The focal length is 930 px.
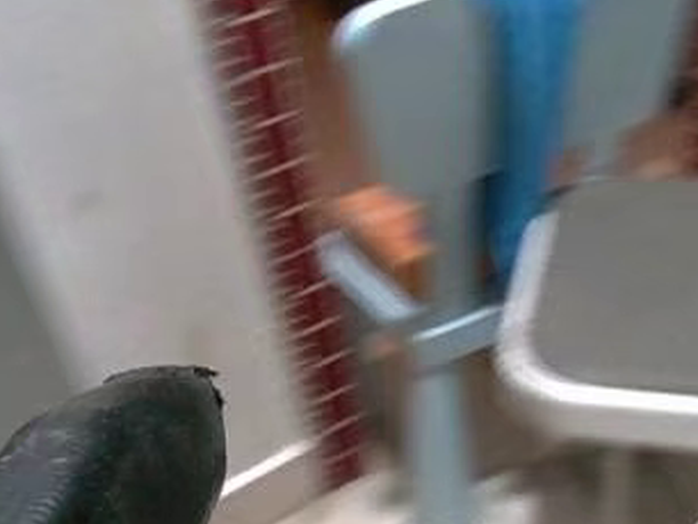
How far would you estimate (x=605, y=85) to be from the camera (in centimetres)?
91.5

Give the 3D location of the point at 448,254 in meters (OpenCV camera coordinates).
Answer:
(0.098, -0.006, 0.927)

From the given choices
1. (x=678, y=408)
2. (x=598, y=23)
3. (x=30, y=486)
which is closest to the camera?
(x=30, y=486)

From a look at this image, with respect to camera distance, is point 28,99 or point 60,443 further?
point 28,99

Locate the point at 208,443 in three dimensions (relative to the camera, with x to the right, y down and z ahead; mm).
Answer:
(-15, 19, 99)

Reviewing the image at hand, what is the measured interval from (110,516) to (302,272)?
3.339 feet

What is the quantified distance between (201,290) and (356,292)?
0.573 ft

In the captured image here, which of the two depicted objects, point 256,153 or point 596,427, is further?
point 256,153

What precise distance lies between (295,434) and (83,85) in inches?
18.97

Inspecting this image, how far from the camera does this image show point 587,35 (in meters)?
0.889

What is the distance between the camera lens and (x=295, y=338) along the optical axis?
111.9cm

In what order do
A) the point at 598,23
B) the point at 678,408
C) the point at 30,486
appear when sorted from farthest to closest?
the point at 598,23, the point at 678,408, the point at 30,486

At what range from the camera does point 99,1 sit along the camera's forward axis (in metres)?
0.914

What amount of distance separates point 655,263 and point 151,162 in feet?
1.656

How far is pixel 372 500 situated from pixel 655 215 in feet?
1.877

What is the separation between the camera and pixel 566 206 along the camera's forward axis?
3.303ft

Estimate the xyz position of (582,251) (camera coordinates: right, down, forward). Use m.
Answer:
(0.237, -0.010, 0.938)

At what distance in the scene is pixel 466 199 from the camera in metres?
0.906

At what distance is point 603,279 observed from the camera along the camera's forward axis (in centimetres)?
88.6

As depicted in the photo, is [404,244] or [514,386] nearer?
[514,386]

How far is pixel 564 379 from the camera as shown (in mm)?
765

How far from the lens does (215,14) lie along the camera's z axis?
37.87 inches

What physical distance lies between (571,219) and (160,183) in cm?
42.3
